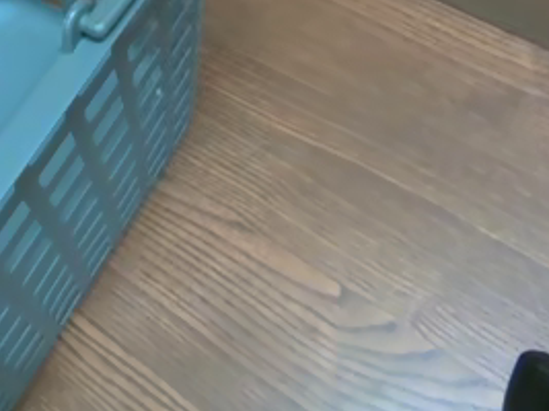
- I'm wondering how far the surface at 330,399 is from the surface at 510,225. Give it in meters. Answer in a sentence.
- A straight line from the surface at 510,225 to the surface at 330,399 would be 0.179 m long.
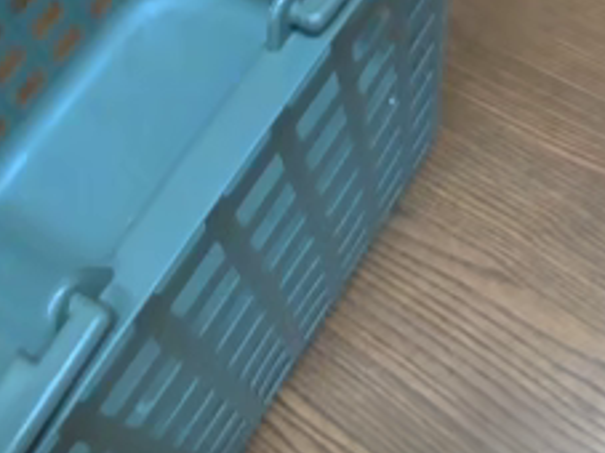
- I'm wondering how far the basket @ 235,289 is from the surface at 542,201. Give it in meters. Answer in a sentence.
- A straight line from the surface at 542,201 to the basket @ 235,289 would be 0.248 m long.
